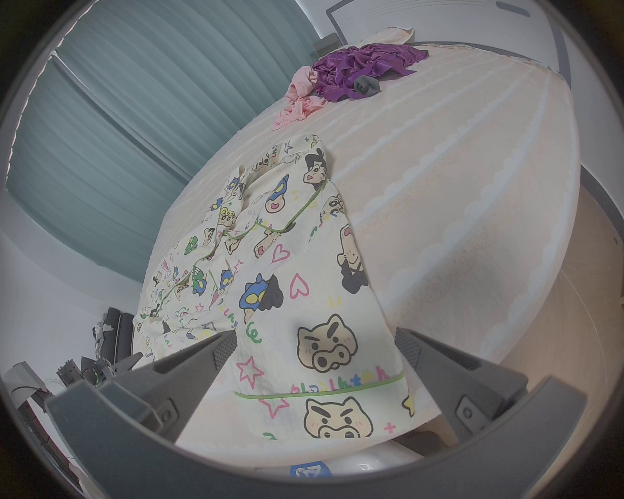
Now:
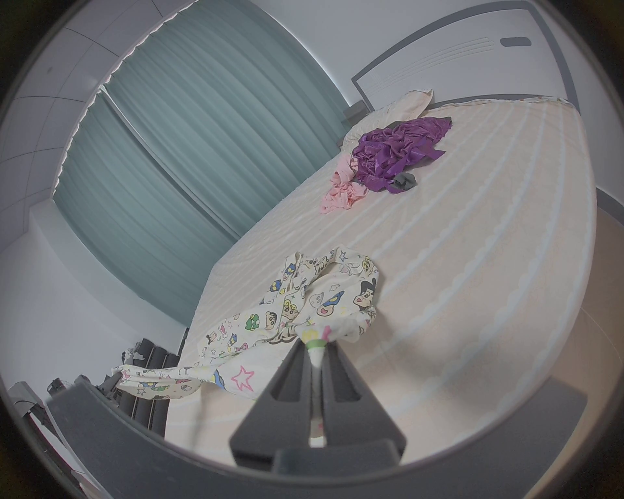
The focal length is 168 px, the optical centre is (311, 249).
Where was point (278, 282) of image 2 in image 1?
[219, 199]
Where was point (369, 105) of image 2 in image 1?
[342, 38]
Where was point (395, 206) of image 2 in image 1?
[354, 108]
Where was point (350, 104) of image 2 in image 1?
[321, 37]
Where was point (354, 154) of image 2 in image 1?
[314, 67]
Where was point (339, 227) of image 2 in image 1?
[290, 135]
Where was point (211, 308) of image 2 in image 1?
[161, 251]
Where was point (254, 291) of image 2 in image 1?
[198, 218]
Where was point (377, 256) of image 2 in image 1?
[330, 148]
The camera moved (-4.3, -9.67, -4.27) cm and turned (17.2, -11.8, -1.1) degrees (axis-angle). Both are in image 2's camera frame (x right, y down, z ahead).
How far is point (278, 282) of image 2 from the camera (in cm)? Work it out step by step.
Same point in image 1: (219, 199)
Lens distortion: too large to triangulate
Depth ≈ 46.7 cm
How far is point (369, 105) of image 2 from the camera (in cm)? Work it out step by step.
Same point in image 1: (342, 38)
Lens distortion: too large to triangulate
Depth ≈ 117.3 cm
